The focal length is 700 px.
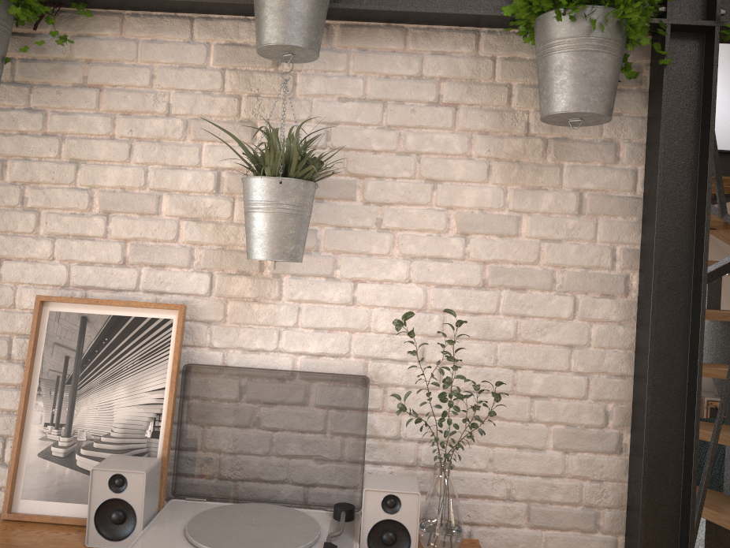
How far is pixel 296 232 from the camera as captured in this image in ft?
5.59

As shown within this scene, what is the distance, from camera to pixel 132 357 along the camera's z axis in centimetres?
188

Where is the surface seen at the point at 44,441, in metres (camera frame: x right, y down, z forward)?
(-0.85, 0.44, 1.85)

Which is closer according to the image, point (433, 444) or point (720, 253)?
point (433, 444)

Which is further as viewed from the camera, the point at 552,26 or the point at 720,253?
the point at 720,253

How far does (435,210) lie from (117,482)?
1.06 m

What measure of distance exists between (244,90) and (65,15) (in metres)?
0.56

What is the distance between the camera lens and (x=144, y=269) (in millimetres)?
1942

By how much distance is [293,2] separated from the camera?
166 cm

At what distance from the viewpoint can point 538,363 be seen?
6.30 ft

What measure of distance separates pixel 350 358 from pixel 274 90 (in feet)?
2.54

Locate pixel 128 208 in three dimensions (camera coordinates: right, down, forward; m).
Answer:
(-0.66, -0.18, 1.94)

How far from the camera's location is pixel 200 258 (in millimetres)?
1936

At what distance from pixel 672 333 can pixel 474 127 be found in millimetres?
759

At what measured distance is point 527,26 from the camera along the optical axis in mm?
1761

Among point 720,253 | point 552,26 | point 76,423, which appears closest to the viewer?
point 552,26

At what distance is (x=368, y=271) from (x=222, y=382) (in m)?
0.50

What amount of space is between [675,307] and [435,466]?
769 millimetres

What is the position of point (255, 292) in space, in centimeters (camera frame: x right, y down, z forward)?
(-30, 5, 193)

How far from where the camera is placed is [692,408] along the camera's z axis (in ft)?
6.03

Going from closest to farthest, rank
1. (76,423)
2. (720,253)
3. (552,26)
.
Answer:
(552,26) → (76,423) → (720,253)

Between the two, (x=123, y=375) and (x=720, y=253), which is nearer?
(x=123, y=375)

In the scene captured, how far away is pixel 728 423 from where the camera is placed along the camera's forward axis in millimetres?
3062
